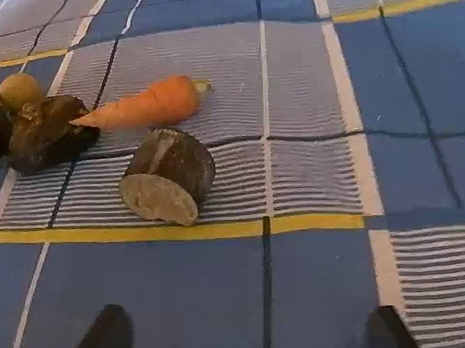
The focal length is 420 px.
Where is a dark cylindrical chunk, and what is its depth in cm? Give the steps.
Pixel: (167, 180)
Edge pixels: (131, 159), (205, 195)
Apparent size = √((205 - 131)² + (195 - 159)²) = 82 px
Physical size ≈ 3.1 cm
Distance = focal length · physical size / apparent size = 420 · 3.1 / 82 = 15.9 cm
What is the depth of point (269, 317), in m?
0.138
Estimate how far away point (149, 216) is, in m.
0.169
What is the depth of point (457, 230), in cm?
14.9
